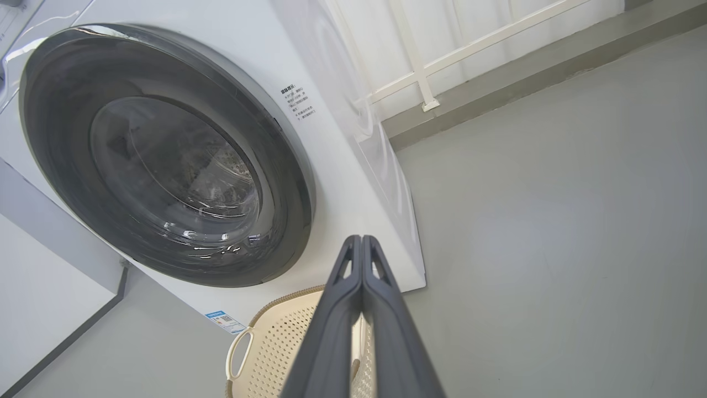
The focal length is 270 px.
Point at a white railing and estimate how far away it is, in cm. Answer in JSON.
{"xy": [423, 69], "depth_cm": 105.9}
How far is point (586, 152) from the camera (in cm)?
65.7
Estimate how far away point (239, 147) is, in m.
0.367
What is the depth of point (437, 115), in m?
1.070
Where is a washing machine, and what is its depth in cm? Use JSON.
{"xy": [192, 130], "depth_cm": 39.0}
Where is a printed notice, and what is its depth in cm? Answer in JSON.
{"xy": [302, 109], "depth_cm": 36.5}
